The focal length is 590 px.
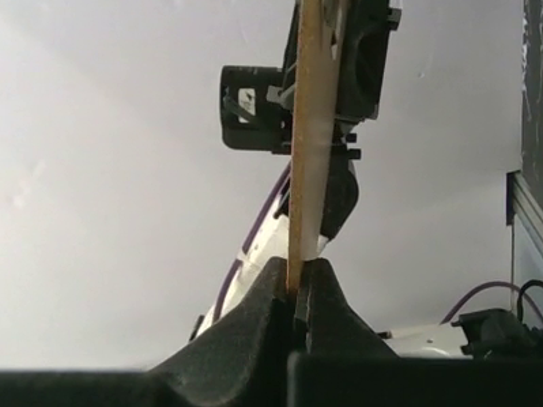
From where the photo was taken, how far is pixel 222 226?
89.4 centimetres

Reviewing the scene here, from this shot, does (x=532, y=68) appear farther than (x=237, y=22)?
No

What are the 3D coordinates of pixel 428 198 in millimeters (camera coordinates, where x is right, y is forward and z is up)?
(232, 854, 8)

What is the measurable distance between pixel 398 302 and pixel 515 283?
190mm

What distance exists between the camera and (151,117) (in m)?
0.81

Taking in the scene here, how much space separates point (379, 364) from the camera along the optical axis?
3.4 cm

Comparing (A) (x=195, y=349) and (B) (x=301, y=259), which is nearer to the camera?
(A) (x=195, y=349)

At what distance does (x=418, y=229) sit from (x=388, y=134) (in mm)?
170

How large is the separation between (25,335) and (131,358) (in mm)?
177

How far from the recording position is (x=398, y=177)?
2.745 feet

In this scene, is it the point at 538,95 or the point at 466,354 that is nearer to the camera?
the point at 466,354

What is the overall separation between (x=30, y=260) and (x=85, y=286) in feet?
0.29

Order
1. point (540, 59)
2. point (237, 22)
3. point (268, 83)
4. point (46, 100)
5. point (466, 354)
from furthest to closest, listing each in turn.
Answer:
point (46, 100)
point (237, 22)
point (540, 59)
point (466, 354)
point (268, 83)

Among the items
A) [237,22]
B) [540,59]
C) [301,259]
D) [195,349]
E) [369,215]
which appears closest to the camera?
[195,349]

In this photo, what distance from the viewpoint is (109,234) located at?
91.1cm

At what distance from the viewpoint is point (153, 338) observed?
1.02 metres

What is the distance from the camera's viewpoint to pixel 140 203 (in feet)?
2.88

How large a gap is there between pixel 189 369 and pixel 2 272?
97.4 cm

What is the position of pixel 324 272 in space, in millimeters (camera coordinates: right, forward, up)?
(12, 126, -15)

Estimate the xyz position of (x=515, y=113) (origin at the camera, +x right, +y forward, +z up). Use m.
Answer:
(0.333, 0.776, 0.123)

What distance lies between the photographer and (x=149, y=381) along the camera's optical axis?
0.118 feet

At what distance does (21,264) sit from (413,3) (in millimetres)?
697

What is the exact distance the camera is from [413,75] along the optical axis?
755 mm
